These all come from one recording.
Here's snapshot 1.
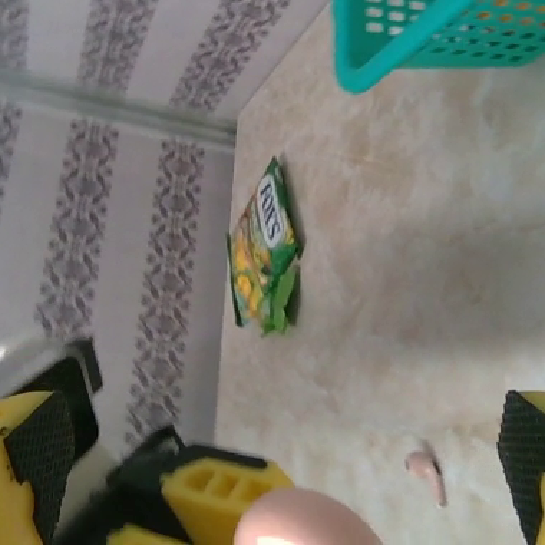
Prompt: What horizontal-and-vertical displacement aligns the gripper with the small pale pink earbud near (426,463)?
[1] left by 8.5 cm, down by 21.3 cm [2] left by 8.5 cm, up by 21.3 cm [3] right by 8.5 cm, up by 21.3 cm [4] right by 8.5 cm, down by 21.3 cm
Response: 4

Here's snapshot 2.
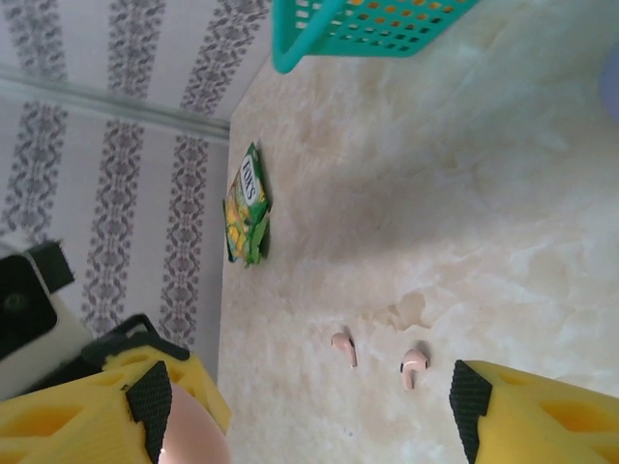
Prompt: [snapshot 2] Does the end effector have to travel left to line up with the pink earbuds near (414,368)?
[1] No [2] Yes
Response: 1

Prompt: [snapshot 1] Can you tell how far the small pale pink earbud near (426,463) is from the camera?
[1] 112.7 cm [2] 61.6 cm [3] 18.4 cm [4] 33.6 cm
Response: 4

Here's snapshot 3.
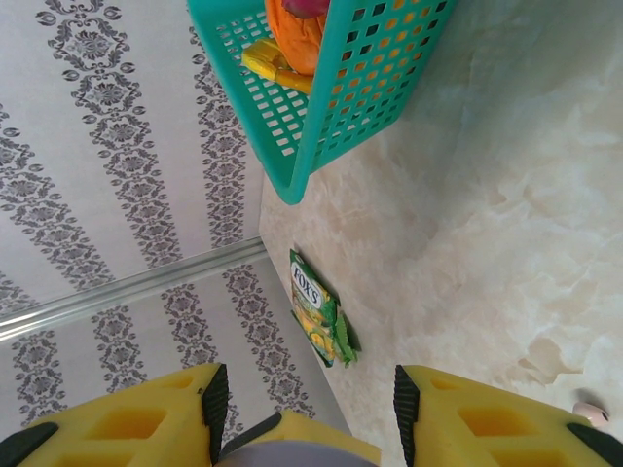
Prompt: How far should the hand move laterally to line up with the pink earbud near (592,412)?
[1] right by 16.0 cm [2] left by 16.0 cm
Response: 1

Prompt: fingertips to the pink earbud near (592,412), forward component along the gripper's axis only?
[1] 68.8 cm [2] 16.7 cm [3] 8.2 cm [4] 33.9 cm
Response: 3

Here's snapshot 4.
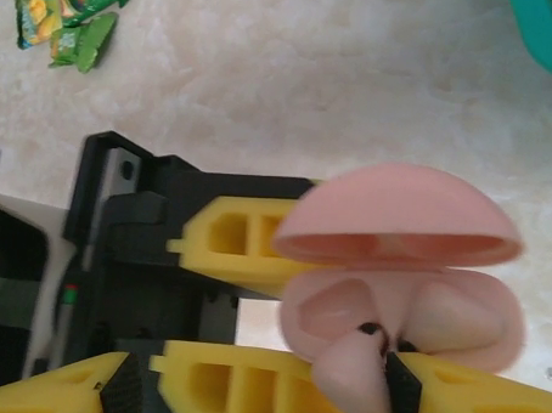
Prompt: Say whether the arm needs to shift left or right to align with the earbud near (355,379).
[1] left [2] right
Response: 2

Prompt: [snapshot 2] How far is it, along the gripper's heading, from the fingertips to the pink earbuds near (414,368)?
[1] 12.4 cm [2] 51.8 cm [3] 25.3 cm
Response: 1

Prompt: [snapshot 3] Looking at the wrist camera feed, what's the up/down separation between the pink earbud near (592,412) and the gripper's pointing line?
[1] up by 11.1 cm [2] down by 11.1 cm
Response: 2

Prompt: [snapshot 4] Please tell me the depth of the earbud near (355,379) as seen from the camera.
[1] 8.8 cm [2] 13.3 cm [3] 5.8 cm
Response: 1

